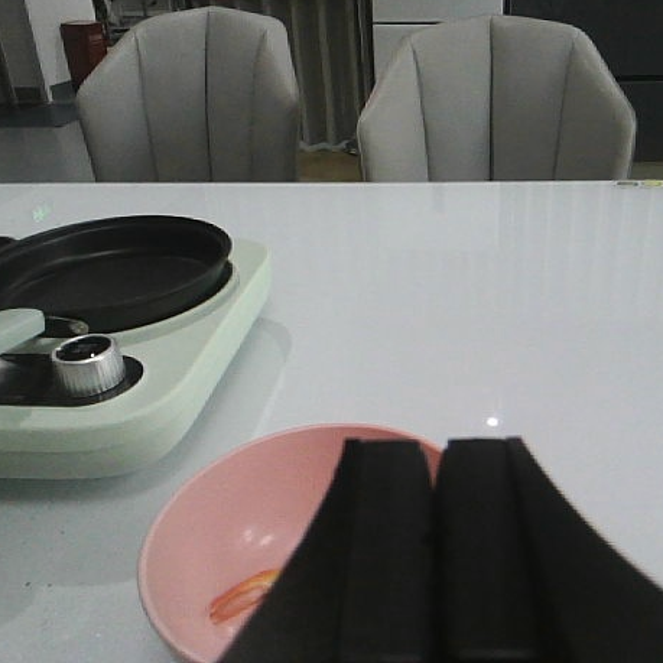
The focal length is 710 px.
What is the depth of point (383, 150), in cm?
124.3
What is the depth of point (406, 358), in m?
0.51
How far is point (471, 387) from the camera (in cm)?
47.5
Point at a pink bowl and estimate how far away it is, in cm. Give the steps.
Pixel: (230, 525)
Opposite edges: (147, 615), (374, 426)
Apparent size = √((374 - 147)² + (615 - 426)²) = 295 px
Real size ≈ 12.6 cm
Distance = focal length × real size / apparent size = 710 × 12.6 / 295 = 30.3 cm
